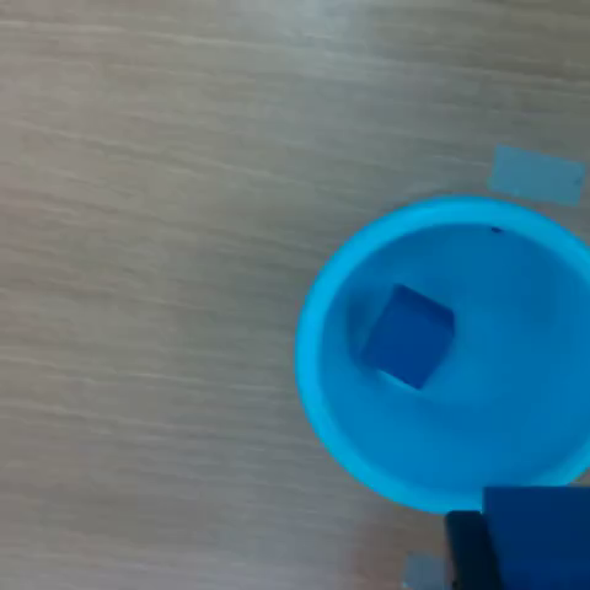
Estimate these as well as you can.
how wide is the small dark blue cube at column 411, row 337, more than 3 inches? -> no
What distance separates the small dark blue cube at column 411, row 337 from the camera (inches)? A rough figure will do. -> 10
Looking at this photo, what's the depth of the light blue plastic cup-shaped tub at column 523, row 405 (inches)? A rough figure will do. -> 11
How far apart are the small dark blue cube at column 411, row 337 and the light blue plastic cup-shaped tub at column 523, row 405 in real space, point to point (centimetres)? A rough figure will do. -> 5
